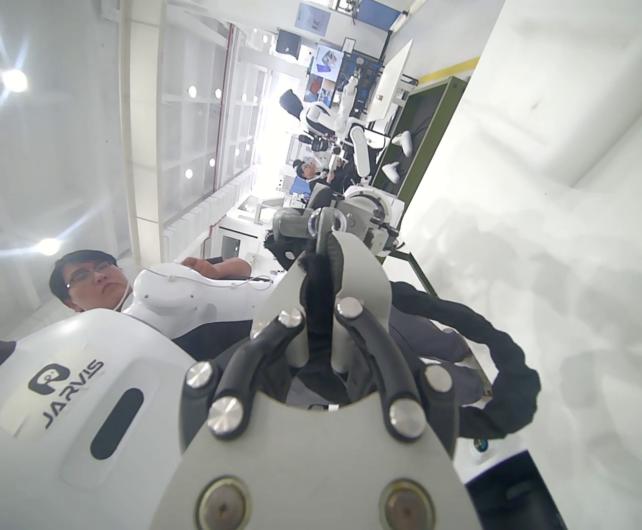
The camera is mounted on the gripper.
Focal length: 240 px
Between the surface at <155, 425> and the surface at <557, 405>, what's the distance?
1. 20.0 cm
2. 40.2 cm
2
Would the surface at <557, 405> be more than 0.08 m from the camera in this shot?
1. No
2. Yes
2
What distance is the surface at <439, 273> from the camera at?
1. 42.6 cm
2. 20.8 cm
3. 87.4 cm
1
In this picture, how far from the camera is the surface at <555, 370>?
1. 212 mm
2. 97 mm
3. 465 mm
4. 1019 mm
1
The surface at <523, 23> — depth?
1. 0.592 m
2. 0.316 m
2
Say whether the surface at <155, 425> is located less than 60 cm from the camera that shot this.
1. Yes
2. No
1
